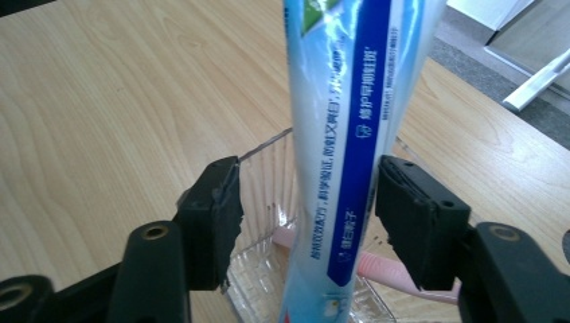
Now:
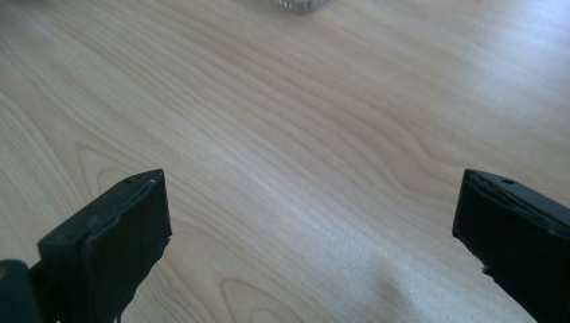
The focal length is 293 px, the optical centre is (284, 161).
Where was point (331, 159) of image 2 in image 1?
out of view
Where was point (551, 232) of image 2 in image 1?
on the gripper
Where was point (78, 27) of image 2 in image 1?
out of view
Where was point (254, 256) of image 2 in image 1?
out of view
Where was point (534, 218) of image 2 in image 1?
on the gripper
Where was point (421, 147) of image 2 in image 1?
out of view
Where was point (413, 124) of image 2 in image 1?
out of view
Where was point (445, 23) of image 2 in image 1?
out of view
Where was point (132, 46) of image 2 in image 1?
out of view
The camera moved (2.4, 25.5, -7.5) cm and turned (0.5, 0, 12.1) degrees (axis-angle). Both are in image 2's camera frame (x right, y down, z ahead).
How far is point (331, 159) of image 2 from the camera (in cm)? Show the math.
Same point in image 1: out of view, so can't triangulate
Depth ≈ 16.6 cm
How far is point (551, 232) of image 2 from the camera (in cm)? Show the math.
Same point in image 1: it moves with the camera, so can't triangulate
Depth ≈ 6.0 cm
